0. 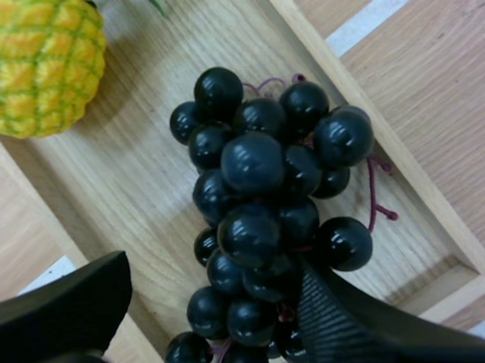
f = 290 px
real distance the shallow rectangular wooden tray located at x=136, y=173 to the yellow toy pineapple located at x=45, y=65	6 centimetres
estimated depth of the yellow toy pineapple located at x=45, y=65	11 centimetres
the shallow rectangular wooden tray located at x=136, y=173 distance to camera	15 centimetres
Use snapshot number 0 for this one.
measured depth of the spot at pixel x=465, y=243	12 centimetres
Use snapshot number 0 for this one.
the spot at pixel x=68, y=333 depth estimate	8 centimetres
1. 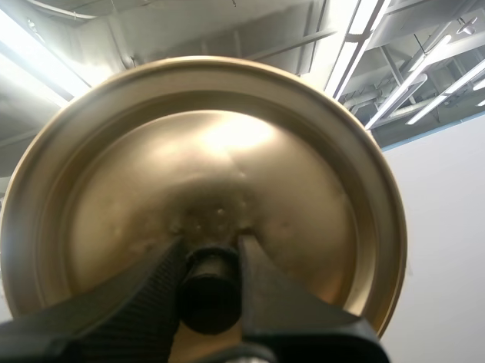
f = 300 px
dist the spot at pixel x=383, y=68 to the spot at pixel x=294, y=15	277 centimetres
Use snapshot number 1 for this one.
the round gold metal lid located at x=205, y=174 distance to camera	14 centimetres
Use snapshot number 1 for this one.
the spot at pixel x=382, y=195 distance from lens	14 centimetres
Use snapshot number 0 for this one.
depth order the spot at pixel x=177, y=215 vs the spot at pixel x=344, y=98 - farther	the spot at pixel x=177, y=215
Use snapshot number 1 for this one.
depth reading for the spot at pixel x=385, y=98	450 centimetres
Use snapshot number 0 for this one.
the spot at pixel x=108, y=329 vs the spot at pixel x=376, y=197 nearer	the spot at pixel x=108, y=329
